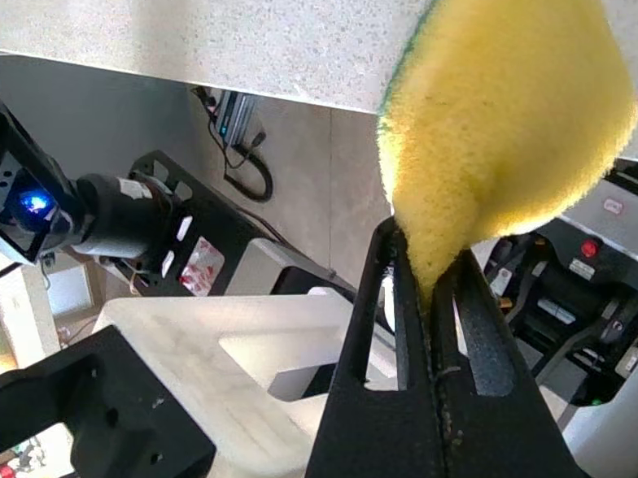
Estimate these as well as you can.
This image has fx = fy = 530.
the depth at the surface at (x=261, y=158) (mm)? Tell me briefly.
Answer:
The estimated depth of the surface at (x=261, y=158) from the camera is 1834 millimetres.
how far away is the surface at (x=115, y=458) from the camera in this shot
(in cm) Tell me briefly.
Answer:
The estimated depth of the surface at (x=115, y=458) from the camera is 23.0 centimetres.
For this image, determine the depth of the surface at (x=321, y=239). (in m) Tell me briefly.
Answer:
The surface at (x=321, y=239) sits 1.719 metres from the camera.
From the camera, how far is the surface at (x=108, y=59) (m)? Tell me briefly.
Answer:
The surface at (x=108, y=59) has a depth from the camera of 0.613 metres.
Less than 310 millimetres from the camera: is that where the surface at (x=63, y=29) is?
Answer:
nope
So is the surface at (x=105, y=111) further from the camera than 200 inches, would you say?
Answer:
nope
